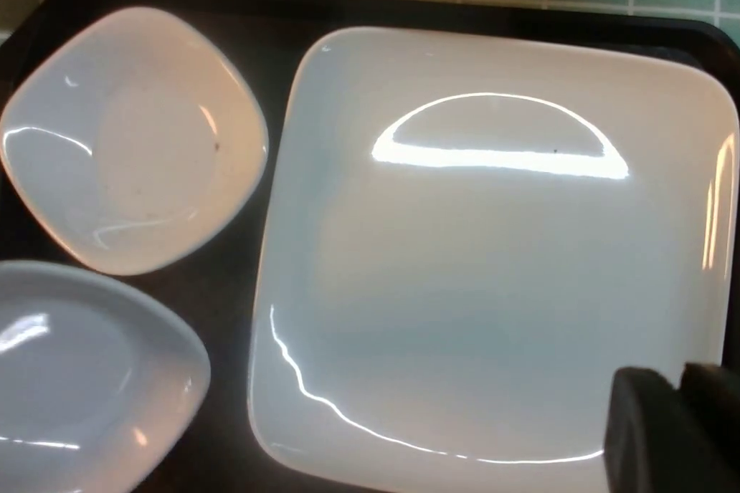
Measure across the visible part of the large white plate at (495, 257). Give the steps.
Real span ≈ 24.2 cm
Edge pixels: (263, 247), (727, 292)
Span in pixels = √((727 - 263)² + (292 - 247)²) = 466 px
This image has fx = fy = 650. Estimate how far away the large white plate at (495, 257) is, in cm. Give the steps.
Distance from the camera = focal length · real span / span in pixels = 650 · 24.2 / 466 = 33.8 cm
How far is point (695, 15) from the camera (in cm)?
36.4
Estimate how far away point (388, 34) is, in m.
0.341
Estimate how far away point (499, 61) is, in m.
0.346
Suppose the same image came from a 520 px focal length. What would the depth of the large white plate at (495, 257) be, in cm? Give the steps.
Distance from the camera = focal length · real span / span in pixels = 520 · 24.2 / 466 = 27.0 cm
